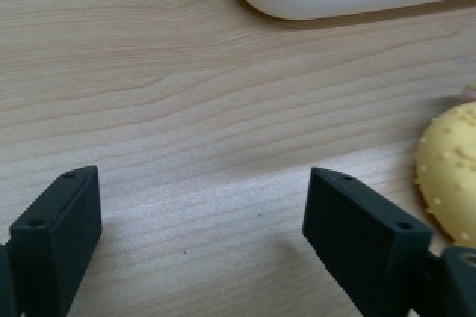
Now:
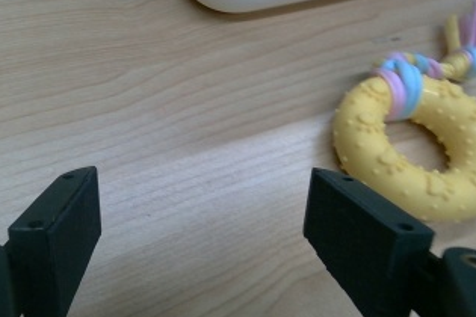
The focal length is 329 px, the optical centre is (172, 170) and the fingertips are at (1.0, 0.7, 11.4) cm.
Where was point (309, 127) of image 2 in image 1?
[380, 157]
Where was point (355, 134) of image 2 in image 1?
[454, 170]
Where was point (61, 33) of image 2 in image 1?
[94, 30]
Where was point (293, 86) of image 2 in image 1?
[361, 107]
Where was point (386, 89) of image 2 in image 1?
out of view
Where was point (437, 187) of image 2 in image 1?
out of view
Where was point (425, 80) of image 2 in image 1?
out of view
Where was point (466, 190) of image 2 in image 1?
out of view
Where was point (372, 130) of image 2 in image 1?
out of view
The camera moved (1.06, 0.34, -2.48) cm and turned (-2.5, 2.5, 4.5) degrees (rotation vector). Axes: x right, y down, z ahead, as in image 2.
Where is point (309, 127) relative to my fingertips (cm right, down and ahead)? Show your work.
Match in image 1: (380, 157)
Lens distortion: small
Without the rotation = (380, 157) rotated by (2.5, -2.5, -4.5) degrees = (359, 128)
Disparity in x = 359 − 309 = 50 px
Pixels from centre = 359 − 172 = 187 px
Depth = (focal length × move right − pixels from centre × move ahead) ÷ disparity = (329 × 1.06 − 187 × (-2.48)) ÷ 50 = (348.74 − (-463.76)) ÷ 50 = 812.5 ÷ 50 = 16.2 cm
Right of the camera = (x − centre x) × depth ÷ focal length = (309 − 172) × 16.2 ÷ 329 = 6.7 cm
Down from the camera = (y − centre y) × depth ÷ focal length = (127 − 170) × 16.2 ÷ 329 = -2.1 cm
From the fingertips = (right, down, depth) − fingertips = (6.7, -2.1, 16.2) − (1.0, 0.7, 11.4) = (5.7, -2.8, 4.8) cm
Between the fingers? no
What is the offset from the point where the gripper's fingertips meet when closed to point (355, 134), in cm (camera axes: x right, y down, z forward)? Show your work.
Match in image 1: (454, 170)
Lens distortion: small
Without the rotation = (454, 170) rotated by (2.5, -2.5, -4.5) degrees = (429, 135)
Disparity in x = 429 − 355 = 74 px
Pixels from centre = 429 − 172 = 257 px
Depth = (focal length × move right − pixels from centre × move ahead) ÷ disparity = (329 × 1.06 − 257 × (-2.48)) ÷ 74 = (348.74 − (-637.36)) ÷ 74 = 986.1 ÷ 74 = 13.3 cm
Right of the camera = (x − centre x) × depth ÷ focal length = (355 − 172) × 13.3 ÷ 329 = 7.4 cm
Down from the camera = (y − centre y) × depth ÷ focal length = (134 − 170) × 13.3 ÷ 329 = -1.5 cm
From the fingertips = (right, down, depth) − fingertips = (7.4, -1.5, 13.3) − (1.0, 0.7, 11.4) = (6.4, -2.2, 1.9) cm
Between the fingers? no
